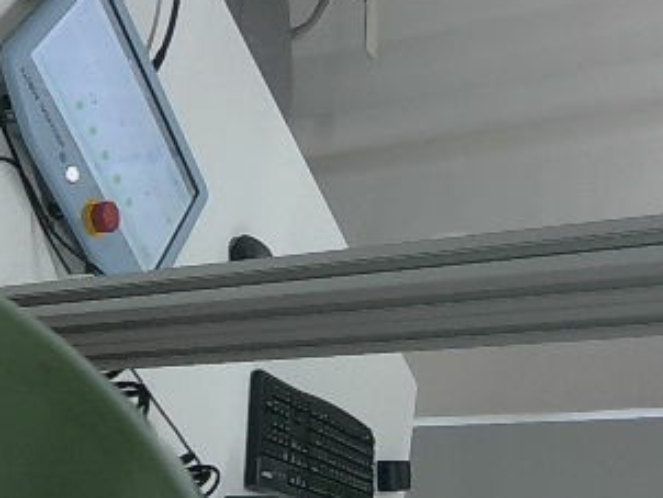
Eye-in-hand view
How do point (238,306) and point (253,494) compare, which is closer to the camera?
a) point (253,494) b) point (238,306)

b

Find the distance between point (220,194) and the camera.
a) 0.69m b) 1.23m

b

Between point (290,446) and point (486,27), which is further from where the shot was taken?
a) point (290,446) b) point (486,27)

b

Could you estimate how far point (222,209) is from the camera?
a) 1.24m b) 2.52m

a

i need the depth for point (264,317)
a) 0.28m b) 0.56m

b

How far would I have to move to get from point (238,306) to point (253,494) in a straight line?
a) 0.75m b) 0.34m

a

